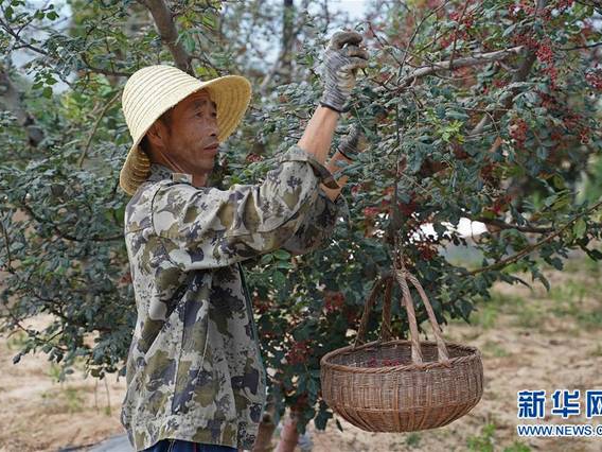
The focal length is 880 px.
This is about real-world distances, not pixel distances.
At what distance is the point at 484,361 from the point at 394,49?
345 centimetres

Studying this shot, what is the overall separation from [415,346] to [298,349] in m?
0.99

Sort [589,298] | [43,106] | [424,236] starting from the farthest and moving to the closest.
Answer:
[589,298], [43,106], [424,236]

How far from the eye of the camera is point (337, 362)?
2.40 meters

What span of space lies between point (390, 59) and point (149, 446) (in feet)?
5.89

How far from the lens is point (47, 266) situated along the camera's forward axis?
2.98 metres

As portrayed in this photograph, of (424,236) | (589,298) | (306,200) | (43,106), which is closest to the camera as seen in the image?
(306,200)

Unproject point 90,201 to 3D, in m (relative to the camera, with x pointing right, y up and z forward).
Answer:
(-0.74, 0.09, 3.08)

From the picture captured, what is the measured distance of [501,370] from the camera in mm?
5330

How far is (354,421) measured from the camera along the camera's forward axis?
2.15 metres

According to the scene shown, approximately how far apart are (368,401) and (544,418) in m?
2.67

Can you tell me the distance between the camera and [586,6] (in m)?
2.87

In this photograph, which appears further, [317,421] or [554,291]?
[554,291]

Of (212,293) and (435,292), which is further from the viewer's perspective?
(435,292)

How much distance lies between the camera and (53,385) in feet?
17.3

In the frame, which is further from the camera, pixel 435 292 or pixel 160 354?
pixel 435 292

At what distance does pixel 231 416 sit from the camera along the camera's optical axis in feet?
6.21

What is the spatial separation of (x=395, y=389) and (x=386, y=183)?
2.78 ft

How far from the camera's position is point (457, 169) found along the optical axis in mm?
2418

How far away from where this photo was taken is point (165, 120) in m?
2.03

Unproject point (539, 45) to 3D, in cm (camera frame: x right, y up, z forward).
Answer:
(69, 52, 253)

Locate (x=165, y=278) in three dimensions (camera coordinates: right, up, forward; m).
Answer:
(-0.29, -0.11, 1.86)

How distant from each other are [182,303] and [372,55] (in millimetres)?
1069
